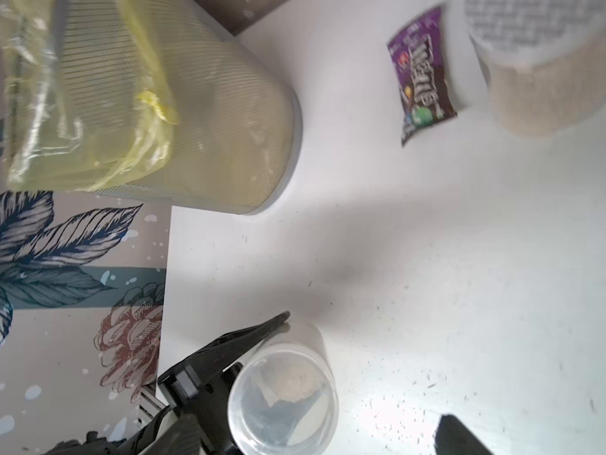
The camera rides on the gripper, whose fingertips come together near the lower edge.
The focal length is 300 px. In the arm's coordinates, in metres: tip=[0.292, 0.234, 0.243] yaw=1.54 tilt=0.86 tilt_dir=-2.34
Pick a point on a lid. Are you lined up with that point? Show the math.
Lid: at (526, 31)
Going straight down, the gripper lands at: (486, 336)
Gap right in the image ≈ 0.050 m
Gap up in the image ≈ 0.176 m
Image right, in the arm's axes = (cos(yaw), sin(yaw)) = (cos(1.54), sin(1.54)) = (0.031, 1.000)
Image up, in the arm's axes = (-sin(yaw), cos(yaw)) = (-1.000, 0.031)
Move = gap right × image right + gap up × image up = 0.050 × (0.031, 1.000) + 0.176 × (-1.000, 0.031) = (-0.174, 0.055) m
Target = tip + move = (0.292, 0.234) + (-0.174, 0.055) = (0.118, 0.289) m
Distance to move = √((-0.174)² + 0.055²) = 0.182 m
Lined up (within 0.02 m)? 0.182 ≥ 0.02, so no
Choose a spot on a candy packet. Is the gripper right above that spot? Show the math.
Candy packet: at (414, 46)
Going straight down, the gripper lands at: (486, 336)
Gap right in the image ≈ -0.056 m
Gap up in the image ≈ 0.279 m
Image right, in the arm's axes = (cos(yaw), sin(yaw)) = (cos(1.54), sin(1.54)) = (0.031, 1.000)
Image up, in the arm's axes = (-sin(yaw), cos(yaw)) = (-1.000, 0.031)
Move = gap right × image right + gap up × image up = -0.056 × (0.031, 1.000) + 0.279 × (-1.000, 0.031) = (-0.281, -0.047) m
Target = tip + move = (0.292, 0.234) + (-0.281, -0.047) = (0.011, 0.187) m
Distance to move = √((-0.281)² + (-0.047)²) = 0.285 m
Lined up (within 0.02 m)? 0.285 ≥ 0.02, so no
